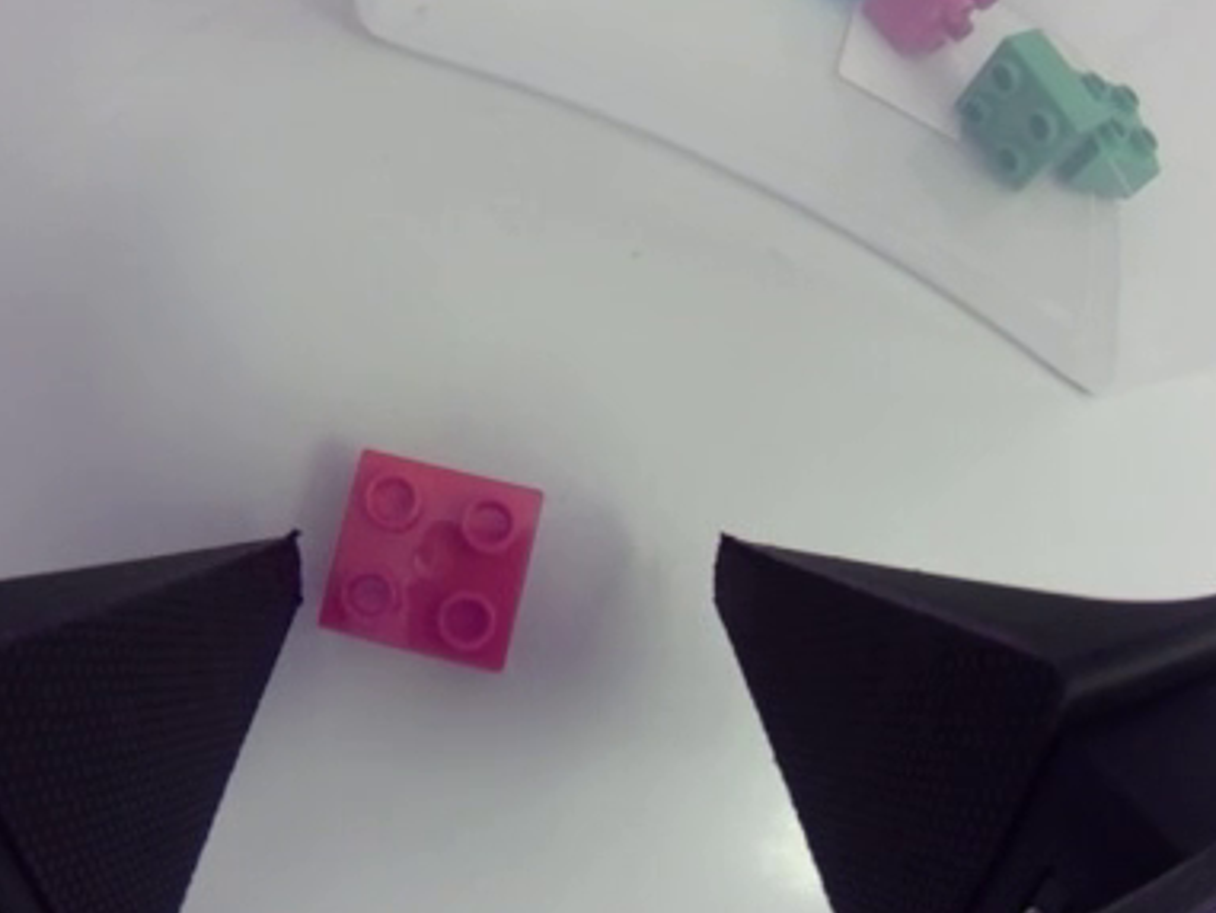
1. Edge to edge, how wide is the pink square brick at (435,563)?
approximately 3.2 cm
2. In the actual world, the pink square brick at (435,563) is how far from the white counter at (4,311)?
approximately 12.3 cm
